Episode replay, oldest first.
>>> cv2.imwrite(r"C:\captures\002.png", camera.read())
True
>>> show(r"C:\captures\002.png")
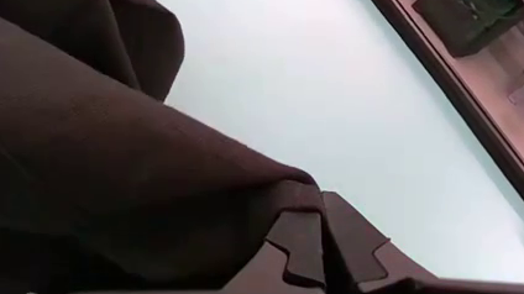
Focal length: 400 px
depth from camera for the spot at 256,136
0.281 m

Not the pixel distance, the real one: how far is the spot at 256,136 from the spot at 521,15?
2.832 m

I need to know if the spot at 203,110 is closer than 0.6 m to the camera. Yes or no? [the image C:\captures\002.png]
yes

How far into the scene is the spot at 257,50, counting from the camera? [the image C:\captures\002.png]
0.327 m

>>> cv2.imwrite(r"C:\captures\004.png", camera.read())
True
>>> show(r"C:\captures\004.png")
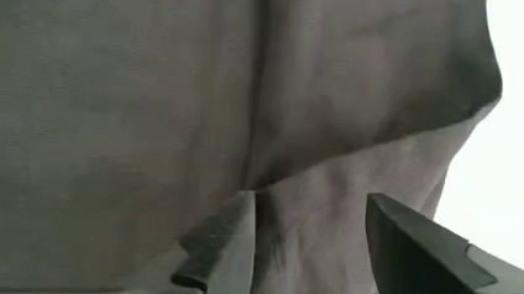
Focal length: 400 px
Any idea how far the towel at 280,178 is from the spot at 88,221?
0.055 m

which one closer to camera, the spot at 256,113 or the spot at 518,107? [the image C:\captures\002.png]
the spot at 256,113

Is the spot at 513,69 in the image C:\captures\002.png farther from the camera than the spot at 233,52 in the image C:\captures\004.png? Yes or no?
yes

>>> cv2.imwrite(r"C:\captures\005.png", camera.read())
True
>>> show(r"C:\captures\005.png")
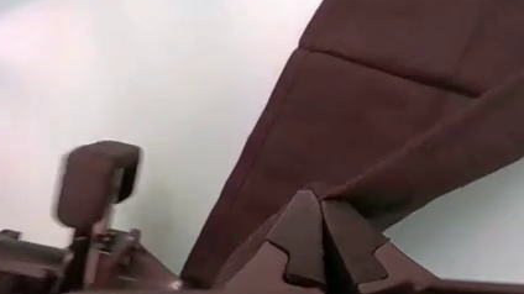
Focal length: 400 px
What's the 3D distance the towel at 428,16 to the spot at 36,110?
0.364 m

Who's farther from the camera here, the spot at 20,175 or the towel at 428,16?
the spot at 20,175

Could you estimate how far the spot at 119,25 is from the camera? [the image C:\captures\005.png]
0.399 m

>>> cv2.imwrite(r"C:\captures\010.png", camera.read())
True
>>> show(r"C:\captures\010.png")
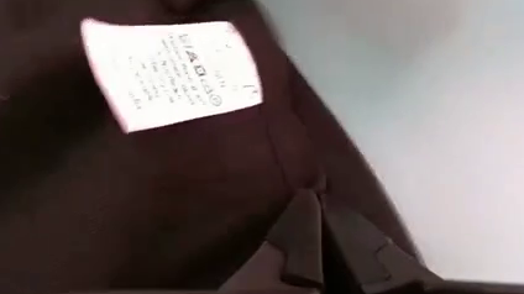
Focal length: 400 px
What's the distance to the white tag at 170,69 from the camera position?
0.148 m

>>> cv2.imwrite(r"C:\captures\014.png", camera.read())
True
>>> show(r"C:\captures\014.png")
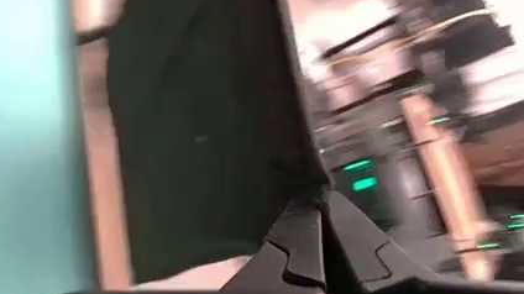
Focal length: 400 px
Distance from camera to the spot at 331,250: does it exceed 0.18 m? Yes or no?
no

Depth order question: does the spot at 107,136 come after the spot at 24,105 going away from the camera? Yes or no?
yes

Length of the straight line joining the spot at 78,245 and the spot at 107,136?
0.180 m

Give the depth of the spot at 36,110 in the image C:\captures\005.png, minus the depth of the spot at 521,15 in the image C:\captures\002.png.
-2.045 m

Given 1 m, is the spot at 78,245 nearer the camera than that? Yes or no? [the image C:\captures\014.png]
yes

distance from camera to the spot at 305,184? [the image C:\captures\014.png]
0.121 m

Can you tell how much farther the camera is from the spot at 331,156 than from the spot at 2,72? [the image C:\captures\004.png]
0.033 m

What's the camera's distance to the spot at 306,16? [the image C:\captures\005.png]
0.324 m

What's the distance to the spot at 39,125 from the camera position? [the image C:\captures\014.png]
0.544 m

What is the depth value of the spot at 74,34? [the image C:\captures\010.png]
0.147 m

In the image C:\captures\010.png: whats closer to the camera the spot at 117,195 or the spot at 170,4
the spot at 117,195

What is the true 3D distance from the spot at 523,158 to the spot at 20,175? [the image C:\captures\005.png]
0.400 m

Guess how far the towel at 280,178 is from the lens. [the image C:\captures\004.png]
0.121 m

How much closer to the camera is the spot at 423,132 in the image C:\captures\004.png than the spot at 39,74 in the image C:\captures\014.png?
0.435 m

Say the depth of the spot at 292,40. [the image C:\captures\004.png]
0.114 m

